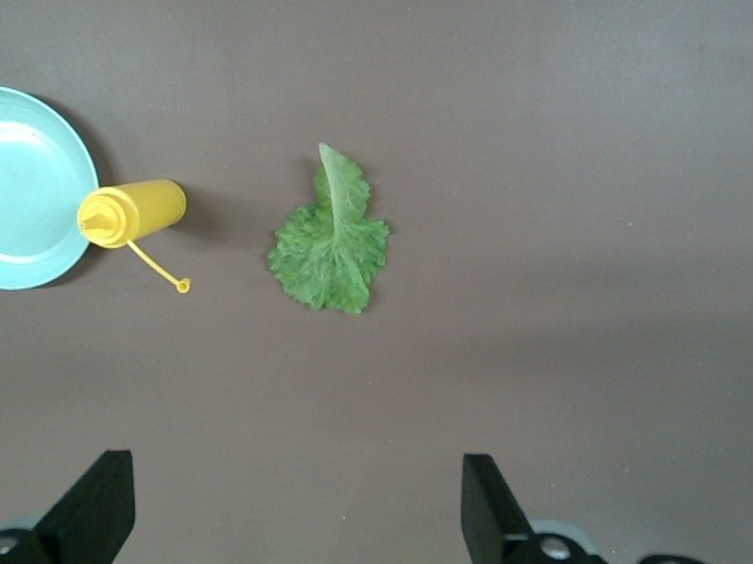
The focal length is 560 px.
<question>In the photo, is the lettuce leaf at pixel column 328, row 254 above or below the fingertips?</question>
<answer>above</answer>
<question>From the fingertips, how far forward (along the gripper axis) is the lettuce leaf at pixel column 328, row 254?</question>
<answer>approximately 16.0 in</answer>
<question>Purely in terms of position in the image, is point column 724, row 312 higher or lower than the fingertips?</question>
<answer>higher</answer>
